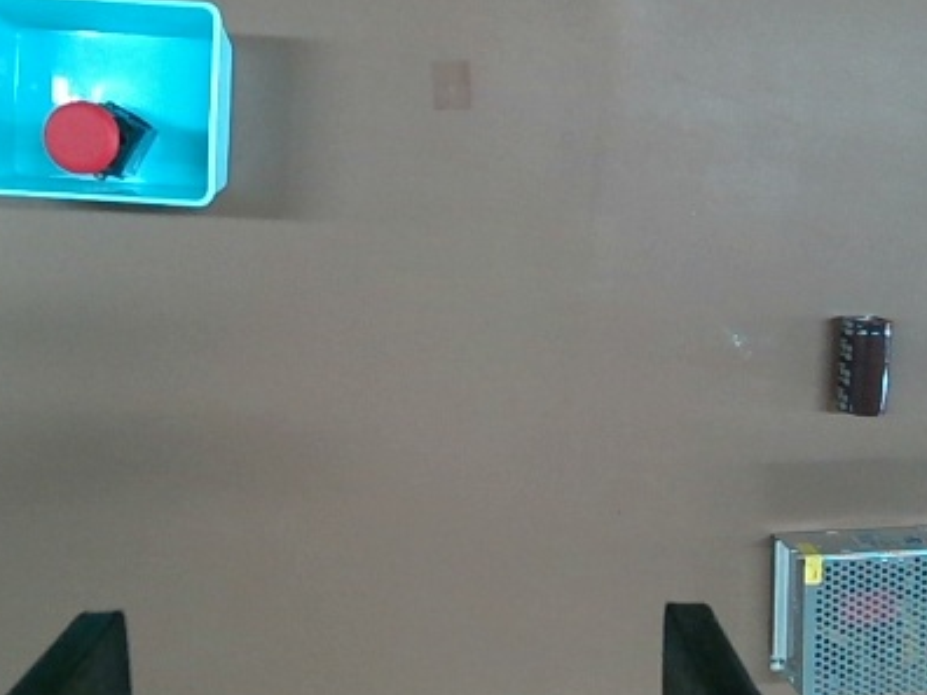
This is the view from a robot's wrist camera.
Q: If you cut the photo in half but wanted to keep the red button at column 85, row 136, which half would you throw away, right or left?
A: right
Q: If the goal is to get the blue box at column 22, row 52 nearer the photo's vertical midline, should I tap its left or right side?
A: left
